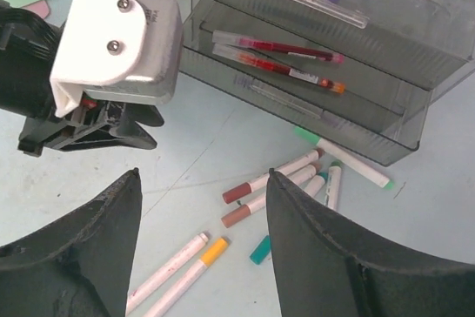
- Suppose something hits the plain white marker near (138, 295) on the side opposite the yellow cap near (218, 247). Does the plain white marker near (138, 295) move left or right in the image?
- right
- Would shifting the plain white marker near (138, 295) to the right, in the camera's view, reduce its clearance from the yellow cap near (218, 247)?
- yes
